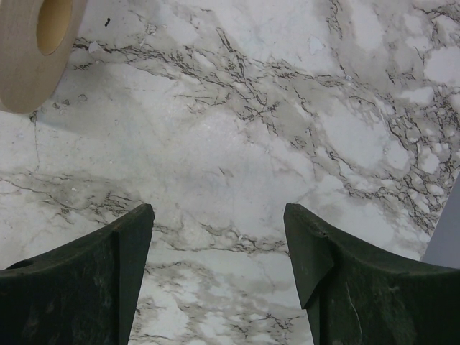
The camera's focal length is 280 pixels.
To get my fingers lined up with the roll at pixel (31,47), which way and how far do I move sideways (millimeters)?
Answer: 92 mm to the left.
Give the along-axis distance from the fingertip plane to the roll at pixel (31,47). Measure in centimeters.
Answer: Approx. 5.8 cm.
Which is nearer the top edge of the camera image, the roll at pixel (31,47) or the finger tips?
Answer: The roll at pixel (31,47).
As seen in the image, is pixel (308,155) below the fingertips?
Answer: No.
